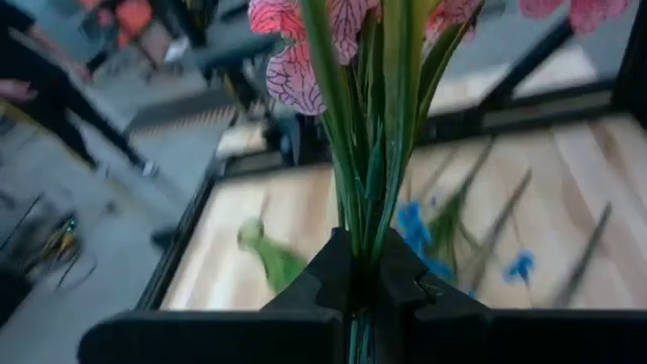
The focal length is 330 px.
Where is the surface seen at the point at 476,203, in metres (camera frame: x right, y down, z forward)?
(0.210, 0.026, 0.457)

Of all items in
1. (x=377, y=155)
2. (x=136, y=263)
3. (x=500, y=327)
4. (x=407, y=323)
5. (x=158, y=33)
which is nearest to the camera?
(x=500, y=327)

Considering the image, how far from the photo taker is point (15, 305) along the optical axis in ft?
7.043

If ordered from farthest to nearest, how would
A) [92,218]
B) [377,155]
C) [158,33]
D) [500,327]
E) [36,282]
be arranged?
[158,33], [92,218], [36,282], [377,155], [500,327]

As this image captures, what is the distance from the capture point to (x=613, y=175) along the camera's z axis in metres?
0.414

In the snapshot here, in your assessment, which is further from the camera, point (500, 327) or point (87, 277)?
point (87, 277)

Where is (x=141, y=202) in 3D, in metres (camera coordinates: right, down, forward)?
(-1.392, 0.132, 2.443)

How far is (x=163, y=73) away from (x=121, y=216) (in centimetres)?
266.9

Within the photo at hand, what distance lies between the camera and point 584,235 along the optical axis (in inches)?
14.88

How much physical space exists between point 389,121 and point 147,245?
7.731ft

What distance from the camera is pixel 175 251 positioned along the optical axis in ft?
1.949

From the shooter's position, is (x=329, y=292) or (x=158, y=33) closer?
(x=329, y=292)

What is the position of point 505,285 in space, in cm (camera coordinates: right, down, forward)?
(20.6, 11.5, 37.3)

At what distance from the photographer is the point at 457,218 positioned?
1.482 feet

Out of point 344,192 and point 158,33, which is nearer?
point 344,192

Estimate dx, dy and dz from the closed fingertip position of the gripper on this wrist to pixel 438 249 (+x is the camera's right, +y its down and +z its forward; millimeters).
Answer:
(138, 66, 322)

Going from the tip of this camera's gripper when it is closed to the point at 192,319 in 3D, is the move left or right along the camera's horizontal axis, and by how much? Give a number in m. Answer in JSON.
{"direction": "left", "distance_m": 0.024}

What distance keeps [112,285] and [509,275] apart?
2.230 metres

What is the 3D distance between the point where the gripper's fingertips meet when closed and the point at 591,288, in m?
0.367

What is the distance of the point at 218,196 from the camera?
679 millimetres

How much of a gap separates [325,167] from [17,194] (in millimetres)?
3958

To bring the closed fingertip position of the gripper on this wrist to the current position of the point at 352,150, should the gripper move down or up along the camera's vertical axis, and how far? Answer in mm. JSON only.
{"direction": "up", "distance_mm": 29}

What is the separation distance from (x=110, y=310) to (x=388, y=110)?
224.5 cm

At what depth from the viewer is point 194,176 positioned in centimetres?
243.6

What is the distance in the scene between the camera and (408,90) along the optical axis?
8.2 cm

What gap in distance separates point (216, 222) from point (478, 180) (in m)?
0.464

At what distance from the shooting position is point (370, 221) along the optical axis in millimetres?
94
